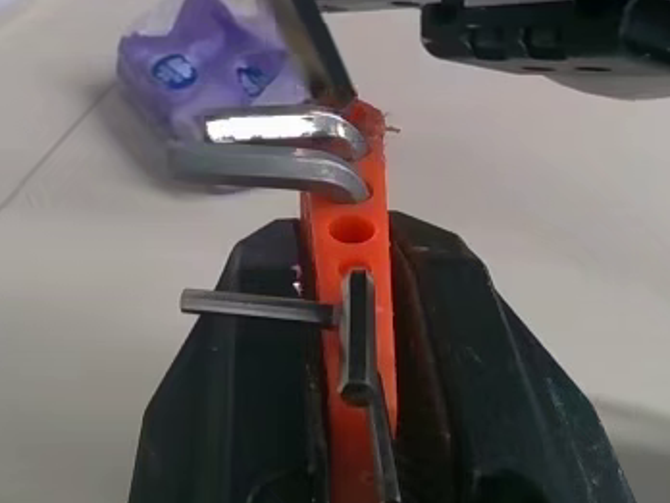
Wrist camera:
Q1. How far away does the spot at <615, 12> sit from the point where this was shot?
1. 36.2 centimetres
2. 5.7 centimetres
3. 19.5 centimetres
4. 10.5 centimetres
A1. 4.

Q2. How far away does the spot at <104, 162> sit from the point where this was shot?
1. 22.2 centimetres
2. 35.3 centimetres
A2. 2.

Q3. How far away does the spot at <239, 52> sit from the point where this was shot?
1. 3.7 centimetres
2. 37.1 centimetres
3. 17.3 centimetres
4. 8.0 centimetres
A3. 2.

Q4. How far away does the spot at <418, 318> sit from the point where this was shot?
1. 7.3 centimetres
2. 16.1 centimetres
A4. 1.

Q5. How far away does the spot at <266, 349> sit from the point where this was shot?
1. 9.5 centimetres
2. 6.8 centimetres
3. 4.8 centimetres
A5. 2.

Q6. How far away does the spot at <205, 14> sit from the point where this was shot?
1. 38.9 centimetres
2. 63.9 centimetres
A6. 1.

